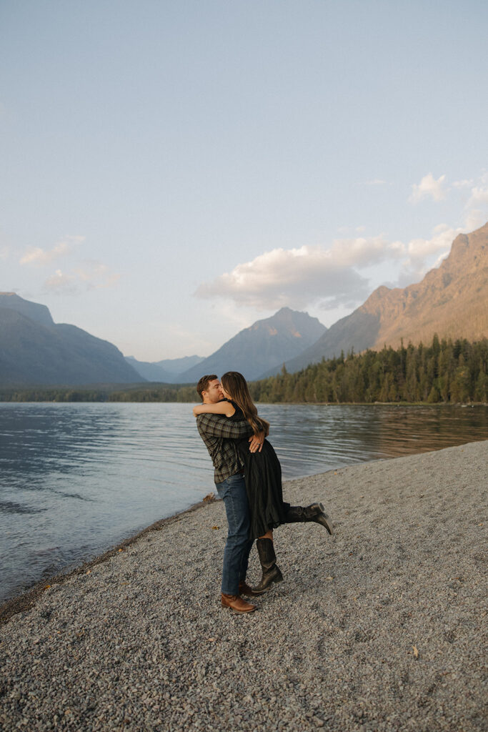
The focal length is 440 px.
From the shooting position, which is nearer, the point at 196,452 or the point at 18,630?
the point at 18,630

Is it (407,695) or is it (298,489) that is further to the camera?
(298,489)

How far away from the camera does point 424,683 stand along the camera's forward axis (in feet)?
15.7

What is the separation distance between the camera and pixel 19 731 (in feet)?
14.1

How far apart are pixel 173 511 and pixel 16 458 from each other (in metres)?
25.1

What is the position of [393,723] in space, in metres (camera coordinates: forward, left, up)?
(4.21, -1.44, -3.44)

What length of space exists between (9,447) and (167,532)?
39.1 metres

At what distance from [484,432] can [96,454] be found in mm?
40024

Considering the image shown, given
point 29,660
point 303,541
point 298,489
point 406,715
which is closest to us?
point 406,715

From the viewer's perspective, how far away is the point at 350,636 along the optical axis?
5867mm

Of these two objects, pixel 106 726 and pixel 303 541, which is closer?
pixel 106 726

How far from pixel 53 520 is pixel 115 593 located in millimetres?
10091

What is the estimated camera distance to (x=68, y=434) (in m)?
59.8

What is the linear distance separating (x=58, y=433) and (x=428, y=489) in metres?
56.9

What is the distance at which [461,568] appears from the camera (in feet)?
25.8

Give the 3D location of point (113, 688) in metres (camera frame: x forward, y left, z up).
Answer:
(4.96, 1.48, -3.66)

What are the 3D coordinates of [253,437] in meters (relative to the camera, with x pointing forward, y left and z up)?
(6.67, -0.14, -1.10)

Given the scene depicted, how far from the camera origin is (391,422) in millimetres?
69312

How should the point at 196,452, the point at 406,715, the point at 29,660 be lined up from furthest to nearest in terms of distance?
the point at 196,452 → the point at 29,660 → the point at 406,715

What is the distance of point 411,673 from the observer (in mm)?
5004

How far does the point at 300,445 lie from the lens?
41.5 meters

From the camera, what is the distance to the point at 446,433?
47781 millimetres

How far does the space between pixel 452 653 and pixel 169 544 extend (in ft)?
25.1
